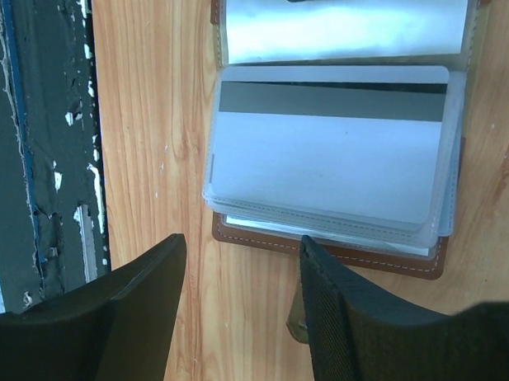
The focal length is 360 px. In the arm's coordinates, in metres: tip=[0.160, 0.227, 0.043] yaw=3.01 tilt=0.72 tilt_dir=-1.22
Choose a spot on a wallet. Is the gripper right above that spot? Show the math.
Wallet: at (267, 226)
Going straight down, the gripper lands at: (257, 227)
Offset right in the picture ~ 0.005 m
Offset up in the picture ~ 0.002 m
Picture right, in the arm's axes = (cos(yaw), sin(yaw)) = (cos(3.01), sin(3.01)) = (-0.991, 0.131)
Picture up, in the arm's axes = (-sin(yaw), cos(yaw)) = (-0.131, -0.991)
Move = offset right * picture right + offset up * picture up = 0.005 * (-0.991, 0.131) + 0.002 * (-0.131, -0.991) = (-0.005, -0.001) m
Goal = tip + move = (0.160, 0.227) + (-0.005, -0.001) = (0.155, 0.226) m
Length of the move = sqrt((-0.005)**2 + (-0.001)**2) = 0.005 m
Lined up (within 0.02 m)? 0.005 < 0.02, so yes
